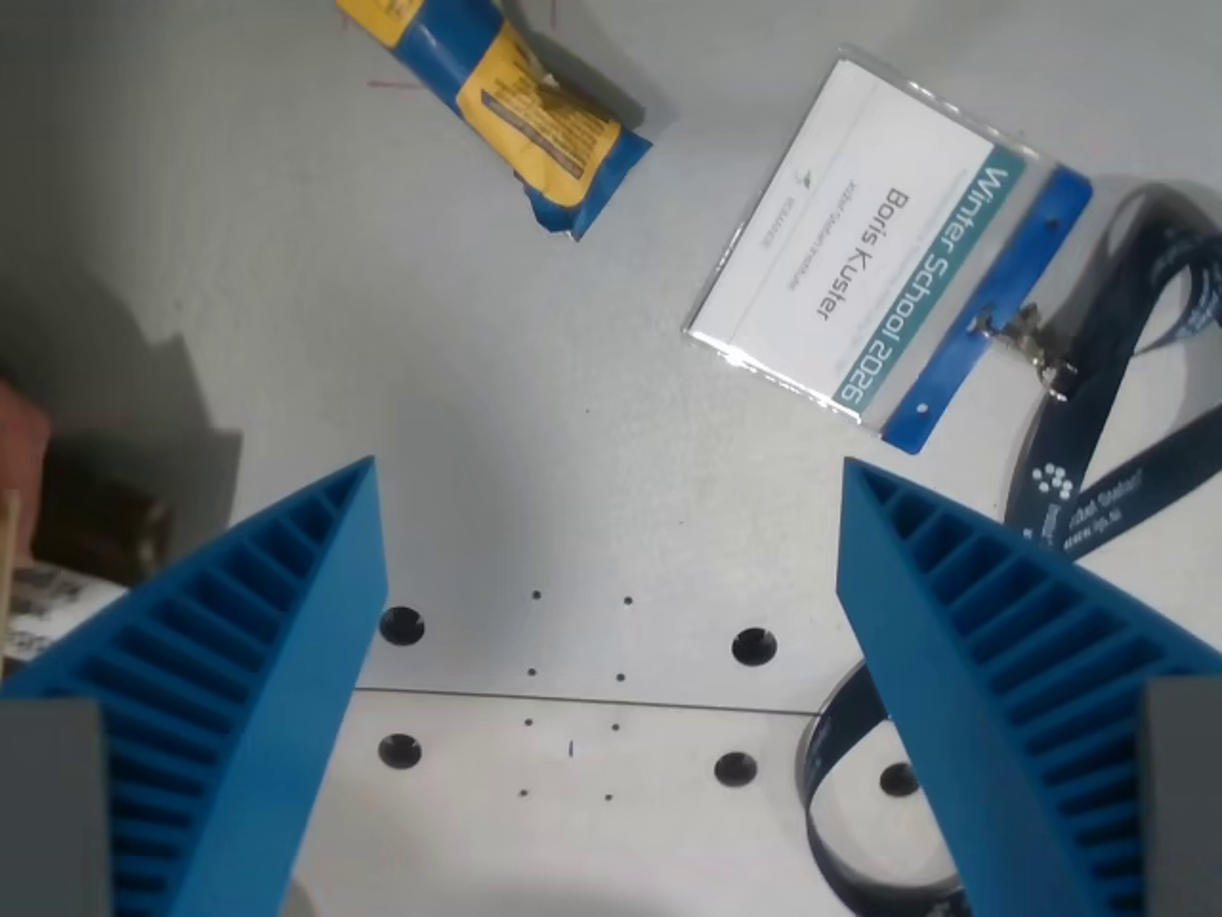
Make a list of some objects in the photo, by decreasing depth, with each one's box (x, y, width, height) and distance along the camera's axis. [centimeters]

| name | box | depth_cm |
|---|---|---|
| dark blue lanyard | [1004, 201, 218, 357] | 42.2 |
| blue yellow snack wrapper | [338, 0, 313, 239] | 35.1 |

